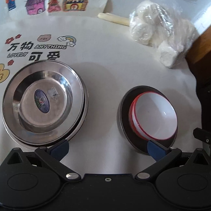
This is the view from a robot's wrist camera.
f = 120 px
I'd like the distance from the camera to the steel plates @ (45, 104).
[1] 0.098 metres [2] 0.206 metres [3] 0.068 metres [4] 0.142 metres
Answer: [2]
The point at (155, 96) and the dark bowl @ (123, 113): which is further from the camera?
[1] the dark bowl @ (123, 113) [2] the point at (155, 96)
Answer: [2]
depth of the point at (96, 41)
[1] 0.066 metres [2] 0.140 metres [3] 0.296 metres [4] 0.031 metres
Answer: [3]
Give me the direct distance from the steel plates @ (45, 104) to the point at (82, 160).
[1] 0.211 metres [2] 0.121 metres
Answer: [2]
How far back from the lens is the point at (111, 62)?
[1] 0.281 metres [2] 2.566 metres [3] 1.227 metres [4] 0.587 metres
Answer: [1]
